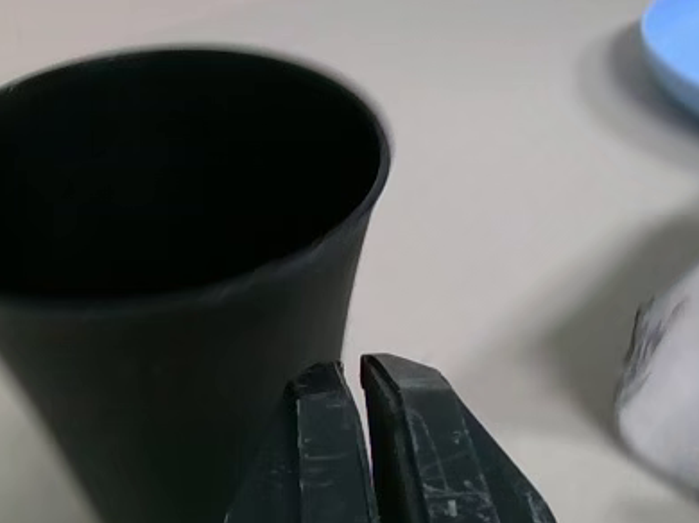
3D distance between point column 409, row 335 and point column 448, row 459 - 15 centimeters
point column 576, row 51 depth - 37 centimeters
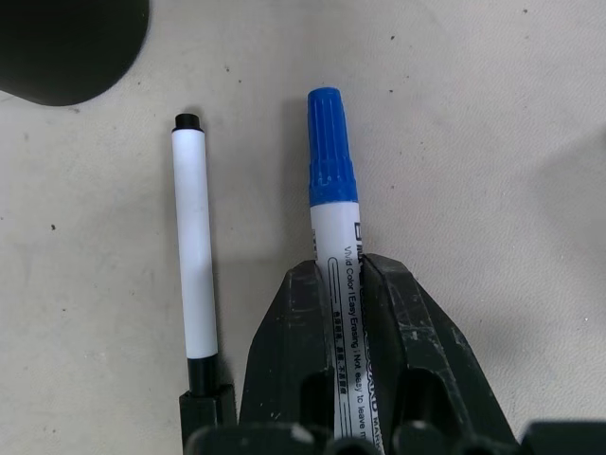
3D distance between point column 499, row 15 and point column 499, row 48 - 1 centimeter
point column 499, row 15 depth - 11 centimeters
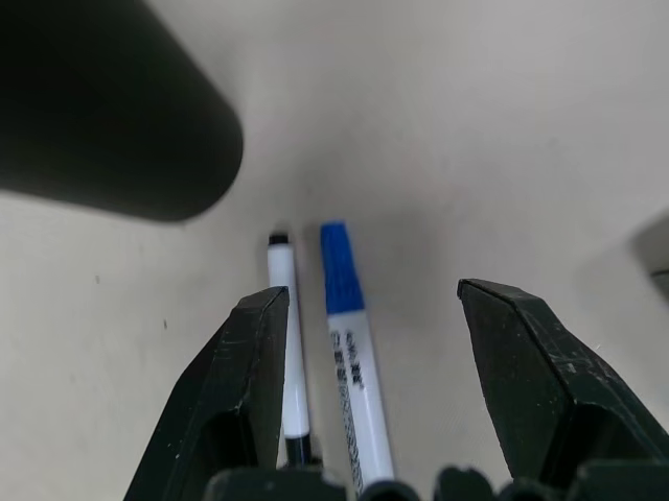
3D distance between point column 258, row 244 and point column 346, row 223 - 4 centimeters
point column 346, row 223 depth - 16 centimeters
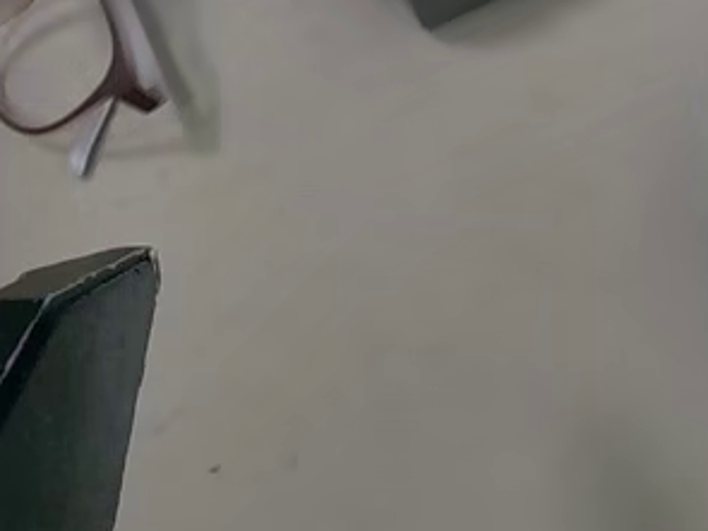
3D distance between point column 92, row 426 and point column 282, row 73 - 14 centimeters
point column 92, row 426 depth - 8 centimeters
